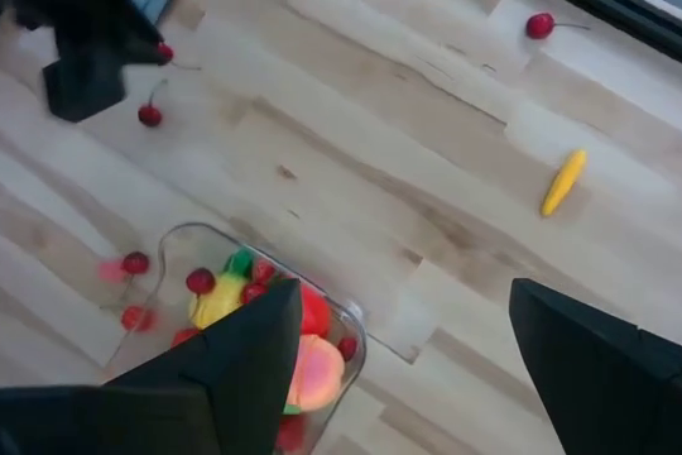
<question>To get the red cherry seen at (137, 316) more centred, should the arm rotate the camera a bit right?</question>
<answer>No</answer>
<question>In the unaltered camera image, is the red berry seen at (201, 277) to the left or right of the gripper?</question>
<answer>Left</answer>
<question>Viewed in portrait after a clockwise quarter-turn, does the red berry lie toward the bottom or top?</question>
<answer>Top</answer>
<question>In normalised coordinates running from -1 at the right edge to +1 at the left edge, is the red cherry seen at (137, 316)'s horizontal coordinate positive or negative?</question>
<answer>Positive</answer>
